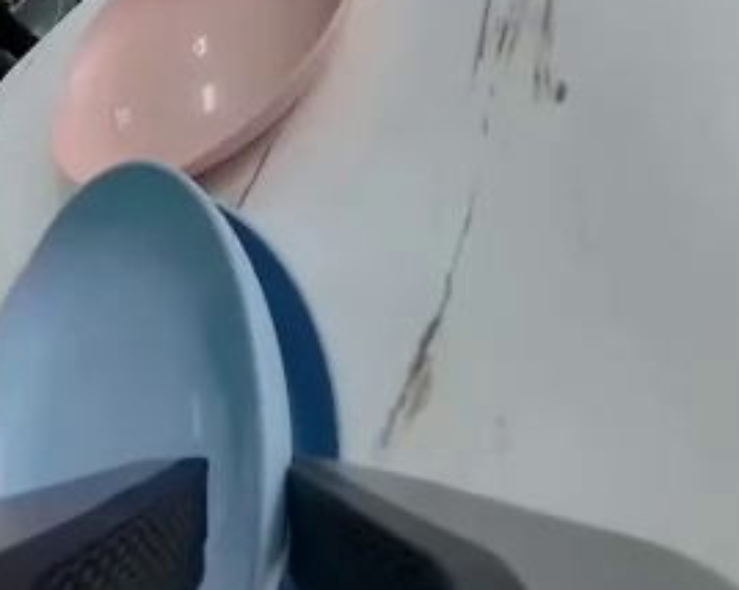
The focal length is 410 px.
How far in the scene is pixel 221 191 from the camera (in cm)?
21.9

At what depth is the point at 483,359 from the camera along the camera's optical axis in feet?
0.543

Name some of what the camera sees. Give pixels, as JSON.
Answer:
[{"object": "blue plate", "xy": [111, 370]}]

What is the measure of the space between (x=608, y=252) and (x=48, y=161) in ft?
1.326

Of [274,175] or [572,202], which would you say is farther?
[274,175]

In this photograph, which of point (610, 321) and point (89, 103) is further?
point (89, 103)

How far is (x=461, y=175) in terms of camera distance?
0.184 m

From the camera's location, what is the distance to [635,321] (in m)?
0.153

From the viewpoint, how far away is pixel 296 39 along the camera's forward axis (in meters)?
0.232

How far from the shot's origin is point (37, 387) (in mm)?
173

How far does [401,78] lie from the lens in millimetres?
203

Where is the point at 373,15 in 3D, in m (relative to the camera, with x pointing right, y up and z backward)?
(0.010, 0.162, -0.219)

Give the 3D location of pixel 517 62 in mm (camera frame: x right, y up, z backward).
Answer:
(75, 108, -187)

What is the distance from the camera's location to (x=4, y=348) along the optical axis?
0.170 meters

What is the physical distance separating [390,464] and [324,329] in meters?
0.063

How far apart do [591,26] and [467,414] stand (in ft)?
0.618

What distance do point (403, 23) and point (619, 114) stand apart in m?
0.121
